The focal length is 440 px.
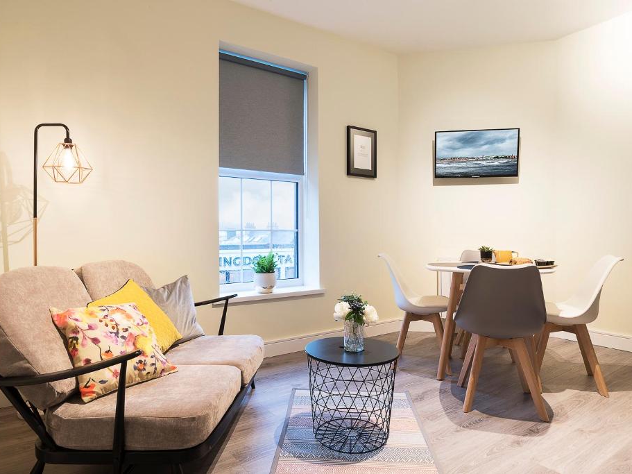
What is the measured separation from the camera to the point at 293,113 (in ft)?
13.3

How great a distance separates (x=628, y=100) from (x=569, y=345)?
7.37 ft

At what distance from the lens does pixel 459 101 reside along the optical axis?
15.1ft

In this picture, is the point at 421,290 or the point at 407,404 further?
the point at 421,290

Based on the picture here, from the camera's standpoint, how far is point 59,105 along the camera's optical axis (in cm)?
274

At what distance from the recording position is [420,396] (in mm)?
2829

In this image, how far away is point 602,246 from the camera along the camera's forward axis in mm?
4140

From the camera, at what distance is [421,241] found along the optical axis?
15.5ft

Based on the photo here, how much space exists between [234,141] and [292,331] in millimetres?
1703

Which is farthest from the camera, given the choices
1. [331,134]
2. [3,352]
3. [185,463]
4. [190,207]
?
[331,134]

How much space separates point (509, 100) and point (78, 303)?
4256 millimetres

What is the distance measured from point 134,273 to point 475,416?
2.20 metres

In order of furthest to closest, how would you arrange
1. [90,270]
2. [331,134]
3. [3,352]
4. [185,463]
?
[331,134]
[90,270]
[185,463]
[3,352]

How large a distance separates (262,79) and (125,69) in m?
1.23

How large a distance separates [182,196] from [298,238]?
1304 millimetres

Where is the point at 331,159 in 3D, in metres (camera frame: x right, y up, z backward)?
(0.15, 0.72, -4.13)

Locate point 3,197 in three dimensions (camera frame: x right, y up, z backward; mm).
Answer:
(-1857, 235, -2559)

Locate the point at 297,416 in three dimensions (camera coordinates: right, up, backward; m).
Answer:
(-0.10, -1.01, -2.49)

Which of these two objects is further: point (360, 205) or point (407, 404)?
point (360, 205)

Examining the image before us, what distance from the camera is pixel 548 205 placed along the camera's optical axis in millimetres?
4449

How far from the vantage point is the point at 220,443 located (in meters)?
2.17

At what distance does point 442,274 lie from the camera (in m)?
4.54

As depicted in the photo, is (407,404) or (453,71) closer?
(407,404)
